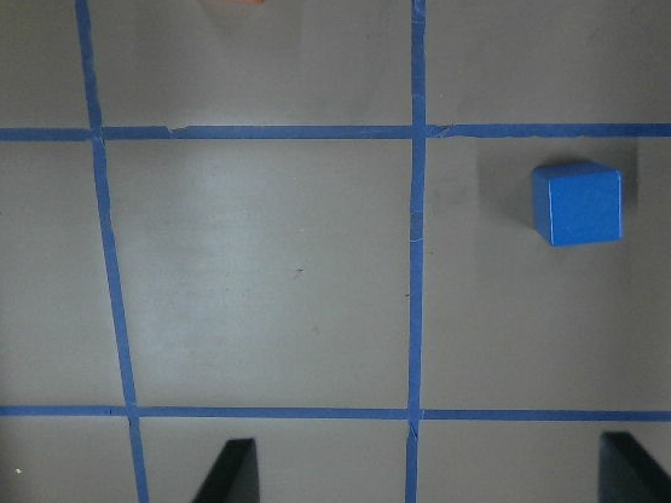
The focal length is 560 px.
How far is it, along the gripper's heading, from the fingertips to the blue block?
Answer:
9.1 inches
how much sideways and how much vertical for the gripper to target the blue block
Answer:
Right 4.7 inches, then up 2.7 inches
